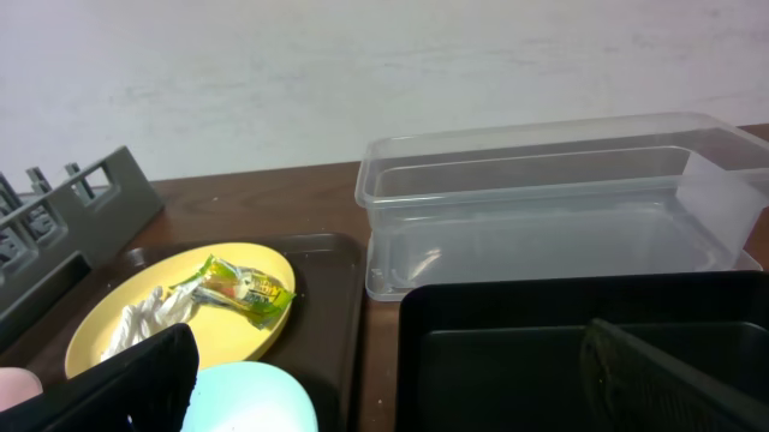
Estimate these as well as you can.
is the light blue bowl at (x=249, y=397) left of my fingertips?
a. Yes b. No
a
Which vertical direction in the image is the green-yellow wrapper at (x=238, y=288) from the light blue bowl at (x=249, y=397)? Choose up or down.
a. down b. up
b
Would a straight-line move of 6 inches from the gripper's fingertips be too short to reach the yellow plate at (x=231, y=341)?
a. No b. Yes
b
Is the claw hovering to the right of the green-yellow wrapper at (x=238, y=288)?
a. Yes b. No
a
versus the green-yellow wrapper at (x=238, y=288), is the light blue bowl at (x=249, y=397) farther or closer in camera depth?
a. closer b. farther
a
